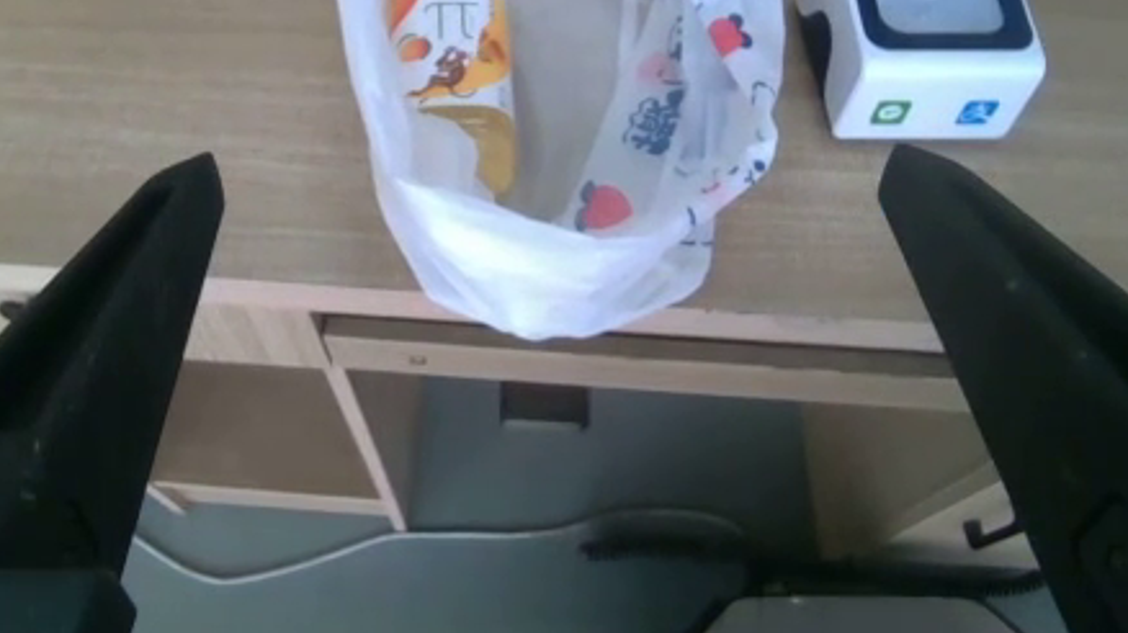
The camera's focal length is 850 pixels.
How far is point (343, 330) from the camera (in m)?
0.50
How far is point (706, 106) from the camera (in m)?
0.42
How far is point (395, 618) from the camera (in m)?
0.99
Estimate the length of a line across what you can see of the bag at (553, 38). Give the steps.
Real span ≈ 21.1 cm
Edges: (343, 38), (781, 38)
Span in pixels = 781 - 343 = 438 px
